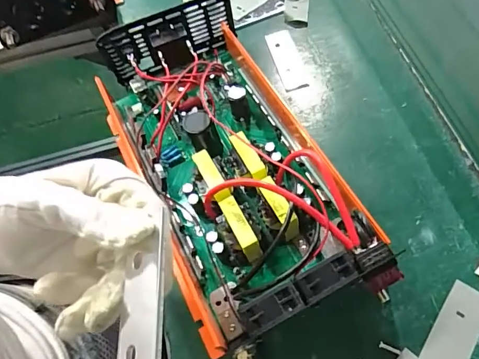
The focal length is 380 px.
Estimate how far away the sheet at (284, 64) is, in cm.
40.8
